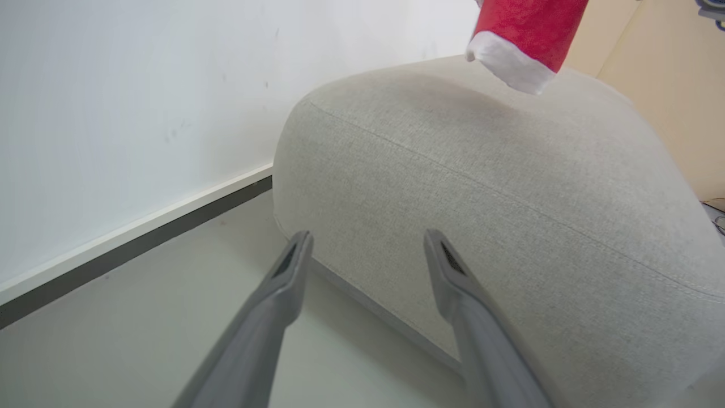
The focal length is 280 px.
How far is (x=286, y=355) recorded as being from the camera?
0.428m

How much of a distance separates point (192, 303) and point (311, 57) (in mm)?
566

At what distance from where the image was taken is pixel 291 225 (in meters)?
0.429

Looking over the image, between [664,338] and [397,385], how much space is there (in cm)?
33.0

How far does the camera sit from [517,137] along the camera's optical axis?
0.309m

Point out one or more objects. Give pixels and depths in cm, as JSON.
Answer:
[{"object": "dark baseboard", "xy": [142, 243], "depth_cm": 50.3}]

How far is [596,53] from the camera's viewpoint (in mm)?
1129

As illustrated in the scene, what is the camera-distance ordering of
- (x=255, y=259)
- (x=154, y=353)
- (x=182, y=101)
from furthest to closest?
1. (x=255, y=259)
2. (x=182, y=101)
3. (x=154, y=353)

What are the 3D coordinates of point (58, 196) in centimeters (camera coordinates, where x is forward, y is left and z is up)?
(36.7, 42.8, 2.9)

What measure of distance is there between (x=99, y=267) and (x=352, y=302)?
0.442 m

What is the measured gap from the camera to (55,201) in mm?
367

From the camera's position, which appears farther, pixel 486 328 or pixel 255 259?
pixel 255 259

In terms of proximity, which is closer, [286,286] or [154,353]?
[286,286]

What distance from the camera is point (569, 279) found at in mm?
246

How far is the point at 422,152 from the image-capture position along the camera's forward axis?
300 mm

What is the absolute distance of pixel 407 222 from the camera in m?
0.305

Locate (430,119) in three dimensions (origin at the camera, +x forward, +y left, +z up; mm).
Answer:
(322, -79, 114)

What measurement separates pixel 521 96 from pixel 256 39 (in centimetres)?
46.4
